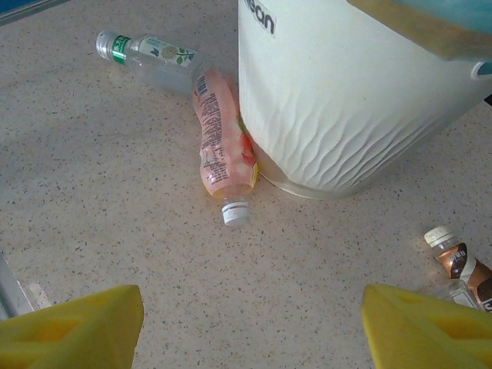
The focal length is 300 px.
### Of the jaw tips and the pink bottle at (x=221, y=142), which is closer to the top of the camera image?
the pink bottle at (x=221, y=142)

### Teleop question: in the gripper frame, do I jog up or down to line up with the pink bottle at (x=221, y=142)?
down

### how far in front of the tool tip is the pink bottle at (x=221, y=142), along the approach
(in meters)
0.272m

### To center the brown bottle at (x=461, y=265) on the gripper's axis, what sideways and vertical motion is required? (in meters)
right by 0.247m / down by 0.162m

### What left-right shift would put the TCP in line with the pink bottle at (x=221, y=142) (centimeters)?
left by 3.2cm

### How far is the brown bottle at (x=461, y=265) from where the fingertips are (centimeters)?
35.8cm

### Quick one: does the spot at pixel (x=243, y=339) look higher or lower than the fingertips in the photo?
lower

